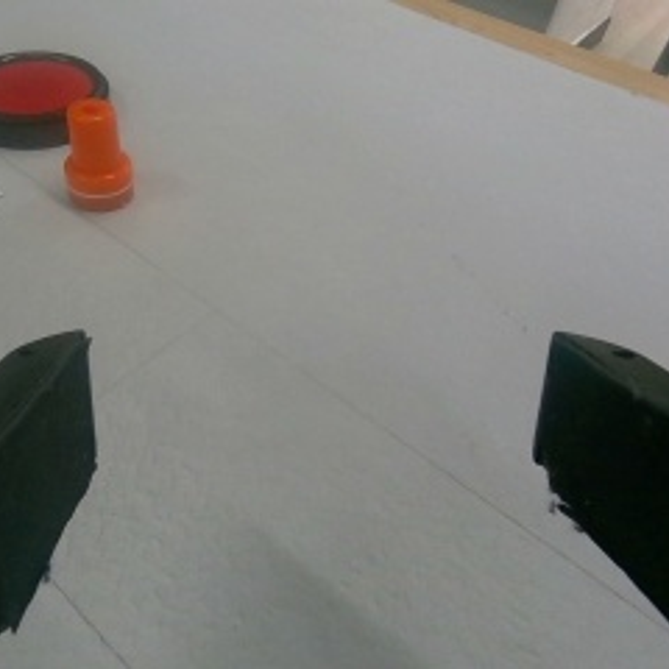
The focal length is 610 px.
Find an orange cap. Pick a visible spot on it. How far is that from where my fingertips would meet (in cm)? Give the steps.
Where the fingertips would meet: pixel (308, 369), depth ≈ 11.2 cm
Orange cap: pixel (98, 182), depth ≈ 23.0 cm
Forward = object depth - fingertip depth = 23.0 - 11.2 = 11.8 cm
Right of the fingertips ≈ -7.0 cm
Down from the fingertips ≈ -6.4 cm
Straight-line distance = √(forward² + right² + down²) = √(11.8² + (-7.0)² + (-6.4)²) = 15.1 cm
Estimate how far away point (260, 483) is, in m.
0.166
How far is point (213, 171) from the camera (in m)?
0.265
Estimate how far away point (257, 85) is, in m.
0.321
